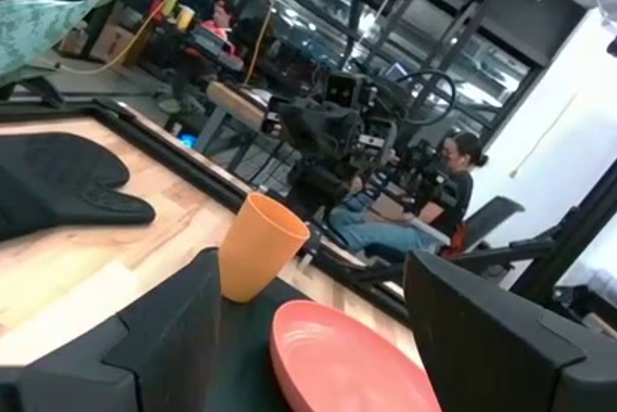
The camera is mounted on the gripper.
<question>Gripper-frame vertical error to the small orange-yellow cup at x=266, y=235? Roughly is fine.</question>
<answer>Shift 6 in down.</answer>
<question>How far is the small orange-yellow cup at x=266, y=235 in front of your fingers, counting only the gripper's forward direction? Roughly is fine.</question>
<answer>About 14 in.</answer>
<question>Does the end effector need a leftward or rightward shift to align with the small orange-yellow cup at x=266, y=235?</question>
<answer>The small orange-yellow cup at x=266, y=235? left.</answer>
